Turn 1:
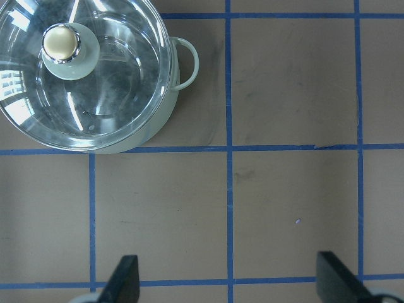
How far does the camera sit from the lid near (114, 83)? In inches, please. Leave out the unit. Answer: 17.3
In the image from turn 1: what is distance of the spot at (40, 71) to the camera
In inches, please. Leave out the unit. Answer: 16.7
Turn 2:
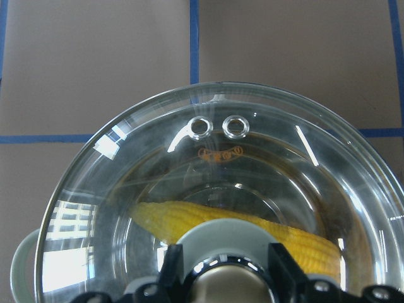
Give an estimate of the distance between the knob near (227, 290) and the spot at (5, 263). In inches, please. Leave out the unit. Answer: 12.6
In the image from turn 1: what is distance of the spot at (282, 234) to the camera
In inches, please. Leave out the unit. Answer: 20.7
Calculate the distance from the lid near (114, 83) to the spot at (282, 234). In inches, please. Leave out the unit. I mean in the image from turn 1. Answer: 15.1
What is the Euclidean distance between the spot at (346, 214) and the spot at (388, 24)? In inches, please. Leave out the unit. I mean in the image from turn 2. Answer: 10.2
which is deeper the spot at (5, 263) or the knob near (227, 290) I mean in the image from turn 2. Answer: spot at (5, 263)
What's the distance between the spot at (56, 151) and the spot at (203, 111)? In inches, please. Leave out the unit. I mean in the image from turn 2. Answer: 8.5
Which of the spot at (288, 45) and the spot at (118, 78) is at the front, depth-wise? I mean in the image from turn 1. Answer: spot at (118, 78)
